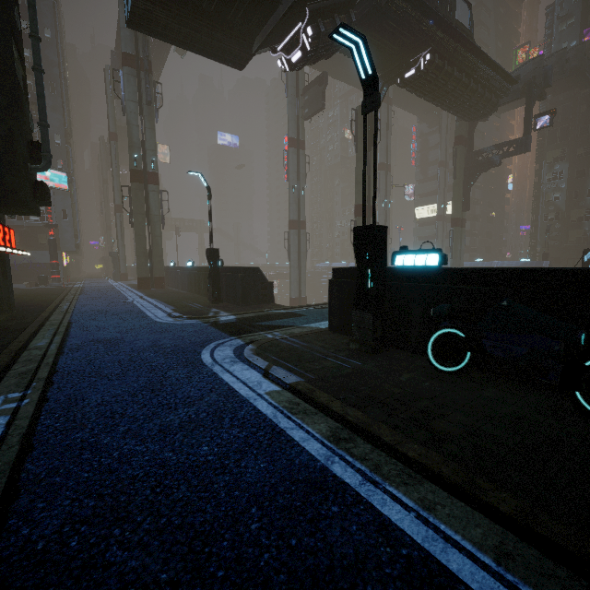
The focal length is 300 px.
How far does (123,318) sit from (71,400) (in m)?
8.03

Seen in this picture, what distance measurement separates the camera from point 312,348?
7414 mm

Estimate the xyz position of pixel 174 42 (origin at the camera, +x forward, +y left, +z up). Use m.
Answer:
(15.30, 6.24, 13.08)

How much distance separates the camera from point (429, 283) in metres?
6.58

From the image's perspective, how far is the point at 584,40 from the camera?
137ft

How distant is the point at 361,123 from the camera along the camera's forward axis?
80.7 ft

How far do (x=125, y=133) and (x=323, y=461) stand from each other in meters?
67.2

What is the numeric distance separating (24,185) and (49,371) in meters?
6.37

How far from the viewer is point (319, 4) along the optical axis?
15.1 meters

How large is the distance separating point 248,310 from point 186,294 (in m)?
9.40

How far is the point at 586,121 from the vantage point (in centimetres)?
4244

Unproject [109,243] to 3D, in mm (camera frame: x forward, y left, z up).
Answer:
(59156, 37250, 10260)

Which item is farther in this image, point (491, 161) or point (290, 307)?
point (491, 161)

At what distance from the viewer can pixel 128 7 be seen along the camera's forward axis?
1347 centimetres

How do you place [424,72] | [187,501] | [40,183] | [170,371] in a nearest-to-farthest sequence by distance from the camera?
[187,501] < [170,371] < [40,183] < [424,72]

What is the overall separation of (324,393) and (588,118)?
62.1 m

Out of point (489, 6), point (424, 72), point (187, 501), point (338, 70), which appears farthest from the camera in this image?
point (489, 6)

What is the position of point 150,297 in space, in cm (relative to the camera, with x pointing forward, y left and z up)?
(1972, 964, -15)

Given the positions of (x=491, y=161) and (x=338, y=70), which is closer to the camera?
(x=491, y=161)

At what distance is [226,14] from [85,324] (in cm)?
1559

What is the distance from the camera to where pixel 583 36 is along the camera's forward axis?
42125mm

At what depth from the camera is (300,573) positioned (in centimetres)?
205
